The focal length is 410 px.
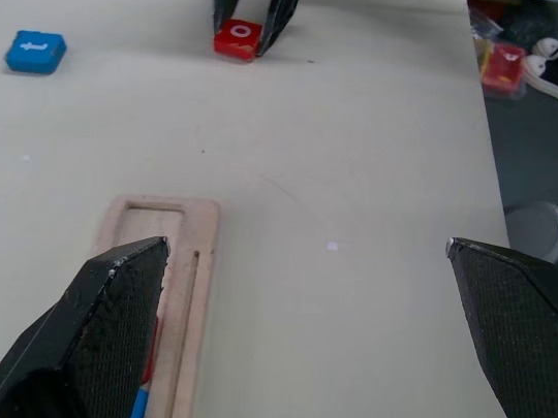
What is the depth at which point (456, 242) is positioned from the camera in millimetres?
98

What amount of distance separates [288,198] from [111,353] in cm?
17.0

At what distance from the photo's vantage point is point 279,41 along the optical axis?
12.15 inches

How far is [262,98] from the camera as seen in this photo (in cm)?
27.4

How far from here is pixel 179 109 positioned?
0.26 meters

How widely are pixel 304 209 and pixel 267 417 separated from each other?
108mm

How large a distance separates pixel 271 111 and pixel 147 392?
0.18 metres

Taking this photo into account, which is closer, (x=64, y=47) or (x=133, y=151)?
(x=133, y=151)

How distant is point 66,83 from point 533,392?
299 mm

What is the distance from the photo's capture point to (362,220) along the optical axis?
22.7cm

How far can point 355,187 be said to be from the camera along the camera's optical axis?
239 millimetres

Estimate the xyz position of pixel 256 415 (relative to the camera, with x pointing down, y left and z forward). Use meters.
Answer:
(0.088, 0.009, 0.169)

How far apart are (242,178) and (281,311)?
82mm

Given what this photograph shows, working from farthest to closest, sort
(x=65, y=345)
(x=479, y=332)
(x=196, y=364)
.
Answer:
(x=196, y=364) > (x=479, y=332) > (x=65, y=345)

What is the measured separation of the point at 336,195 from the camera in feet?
0.77

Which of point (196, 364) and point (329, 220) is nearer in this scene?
point (196, 364)

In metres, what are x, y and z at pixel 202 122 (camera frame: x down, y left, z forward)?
(-0.055, 0.049, 0.259)

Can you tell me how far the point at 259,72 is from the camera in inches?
11.35

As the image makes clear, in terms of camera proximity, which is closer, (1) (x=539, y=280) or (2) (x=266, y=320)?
(1) (x=539, y=280)

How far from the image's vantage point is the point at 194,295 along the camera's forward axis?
194mm

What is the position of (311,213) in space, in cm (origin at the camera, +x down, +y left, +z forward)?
(0.2, -1.8, 22.7)

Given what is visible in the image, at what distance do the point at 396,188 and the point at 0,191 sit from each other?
0.22 metres

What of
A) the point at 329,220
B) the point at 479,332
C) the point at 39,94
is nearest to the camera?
the point at 479,332
